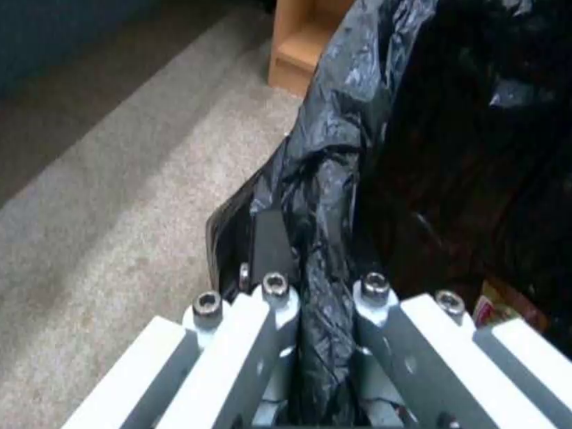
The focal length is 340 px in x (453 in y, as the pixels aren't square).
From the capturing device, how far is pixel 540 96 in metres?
0.166

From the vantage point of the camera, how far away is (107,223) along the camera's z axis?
487 millimetres

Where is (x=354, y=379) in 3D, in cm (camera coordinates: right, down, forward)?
(1.9, 3.5, 9.7)

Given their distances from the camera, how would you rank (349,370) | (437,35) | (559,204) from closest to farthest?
(349,370) < (437,35) < (559,204)

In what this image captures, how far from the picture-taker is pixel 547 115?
17.1cm

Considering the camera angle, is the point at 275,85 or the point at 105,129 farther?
the point at 275,85

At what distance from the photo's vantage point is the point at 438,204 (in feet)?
0.661

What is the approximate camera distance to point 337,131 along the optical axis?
0.117 m

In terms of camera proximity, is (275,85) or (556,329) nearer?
(556,329)

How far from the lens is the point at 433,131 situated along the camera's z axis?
0.182 metres

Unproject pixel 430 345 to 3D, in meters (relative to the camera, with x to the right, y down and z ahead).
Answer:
(0.030, 0.020, 0.071)

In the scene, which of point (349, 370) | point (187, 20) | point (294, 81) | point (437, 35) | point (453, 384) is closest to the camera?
point (453, 384)

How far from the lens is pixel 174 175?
564 mm

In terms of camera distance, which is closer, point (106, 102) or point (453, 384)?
point (453, 384)

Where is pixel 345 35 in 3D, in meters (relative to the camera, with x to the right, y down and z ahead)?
(0.022, -0.051, 0.129)

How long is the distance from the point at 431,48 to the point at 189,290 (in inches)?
15.04

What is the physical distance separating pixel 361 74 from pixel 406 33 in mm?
23

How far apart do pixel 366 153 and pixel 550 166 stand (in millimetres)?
126

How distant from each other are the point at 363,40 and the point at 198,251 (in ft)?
1.333

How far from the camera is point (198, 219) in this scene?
1.713 feet

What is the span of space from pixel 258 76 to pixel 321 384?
750 mm

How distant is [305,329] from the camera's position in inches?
3.77

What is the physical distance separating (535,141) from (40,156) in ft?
2.121
